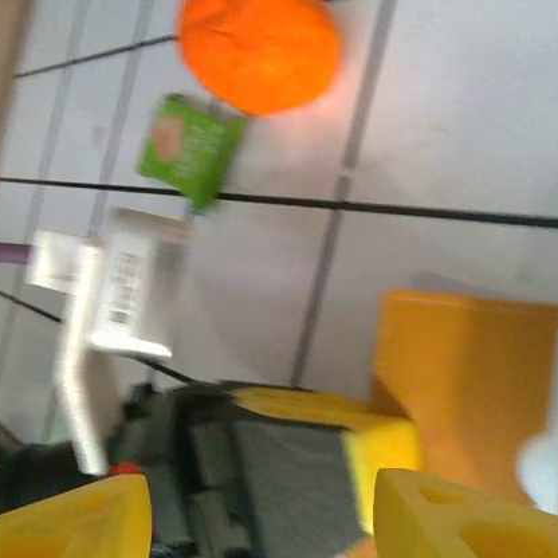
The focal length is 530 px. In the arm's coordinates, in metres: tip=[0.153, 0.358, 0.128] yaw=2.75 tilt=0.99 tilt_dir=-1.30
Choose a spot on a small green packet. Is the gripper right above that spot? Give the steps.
Small green packet: at (189, 146)
Going straight down, the gripper lands at: (488, 471)
Gap right in the picture ≈ -0.130 m
Gap up in the picture ≈ 0.165 m
Picture right, in the arm's axes = (cos(yaw), sin(yaw)) = (cos(2.75), sin(2.75)) = (-0.924, 0.382)
Picture up, in the arm's axes = (-sin(yaw), cos(yaw)) = (-0.382, -0.924)
Move = gap right × picture right + gap up × picture up = -0.130 × (-0.924, 0.382) + 0.165 × (-0.382, -0.924) = (0.057, -0.202) m
Goal = tip + move = (0.153, 0.358) + (0.057, -0.202) = (0.210, 0.156) m
Length of the move = √(0.057² + (-0.202)²) = 0.210 m
Lined up (within 0.02 m)? 0.210 ≥ 0.02, so no
